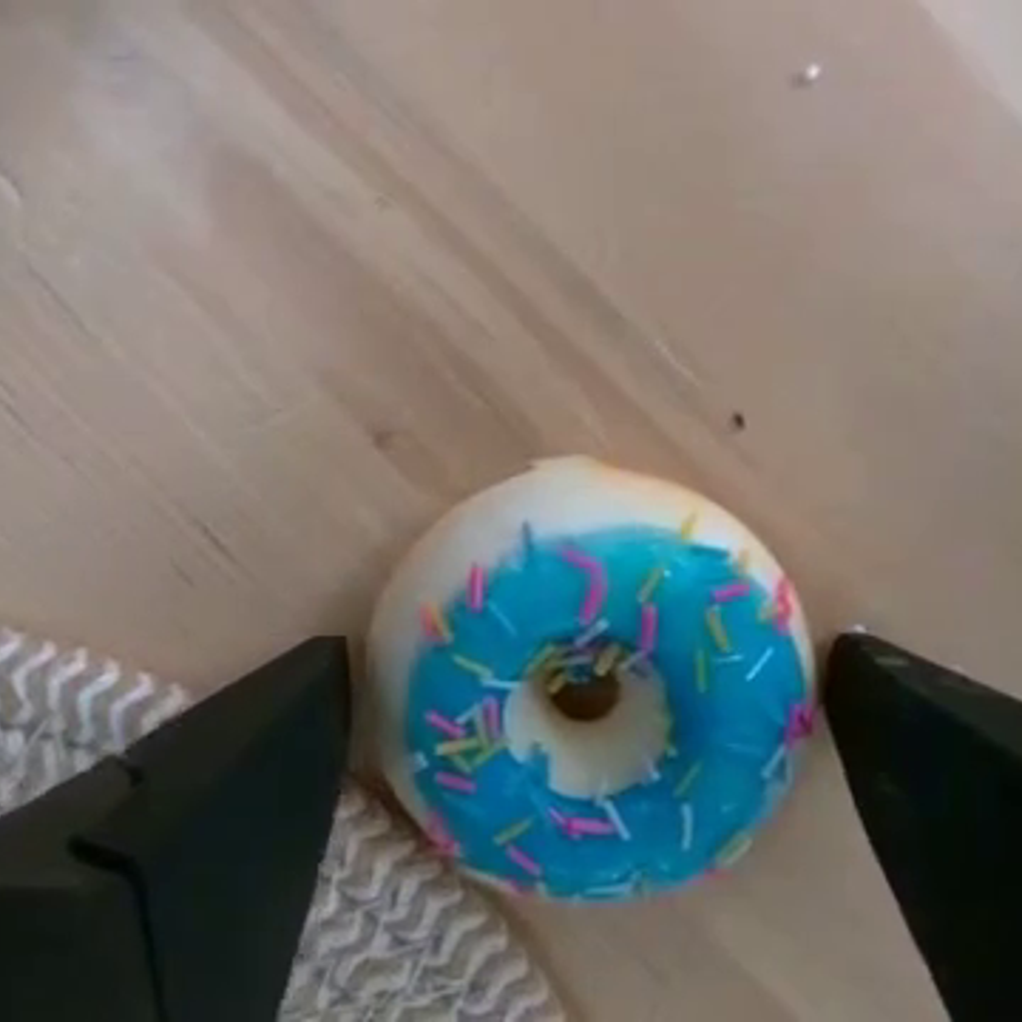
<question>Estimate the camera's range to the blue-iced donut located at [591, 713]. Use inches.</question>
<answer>4.0 in</answer>
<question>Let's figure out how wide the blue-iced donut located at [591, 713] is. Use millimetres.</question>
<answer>47 mm</answer>
